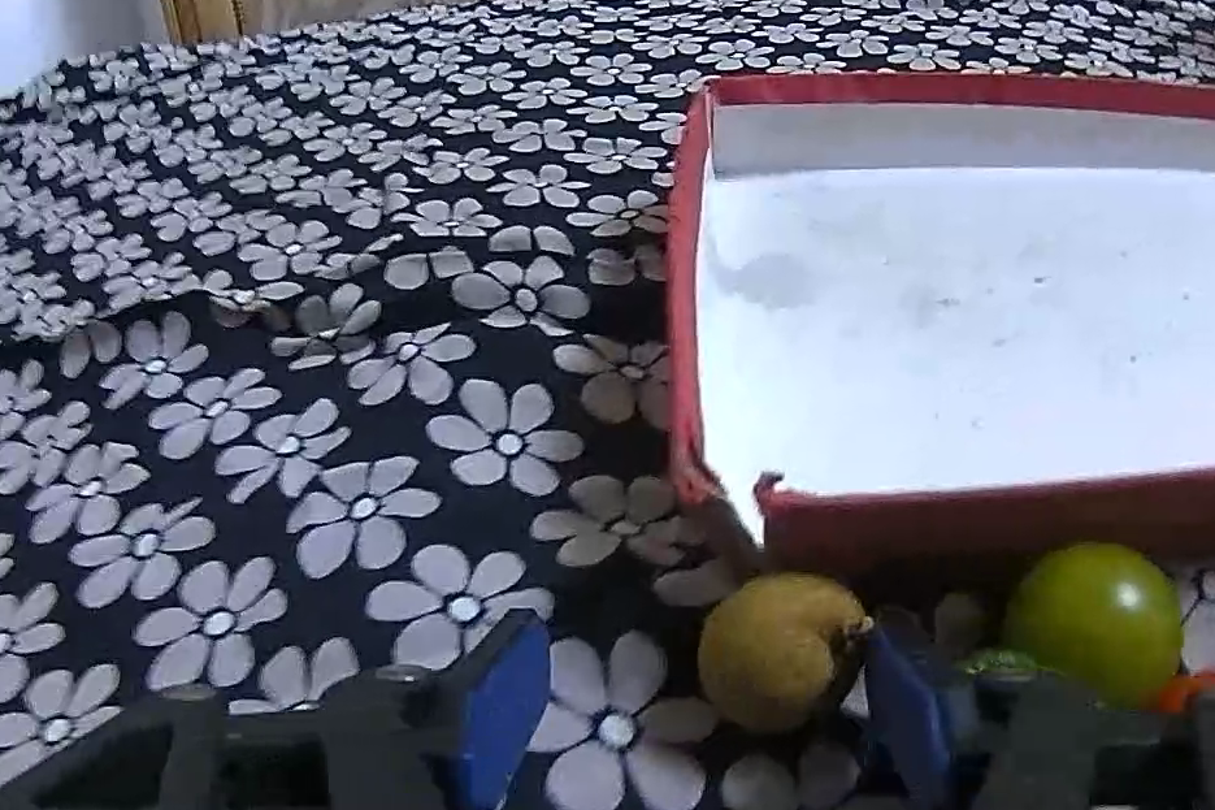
<question>If the green fruit at (1093,613) and the brownish-yellow fruit at (776,642) were accidentally swapped, on which side of the brownish-yellow fruit at (776,642) would the green fruit at (1093,613) then be, left or right?</question>
<answer>left</answer>
<question>Suppose the brownish-yellow fruit at (776,642) gets towed away from the green fruit at (1093,613). Which side of the brownish-yellow fruit at (776,642) is at the back, right or left?</question>
<answer>right</answer>
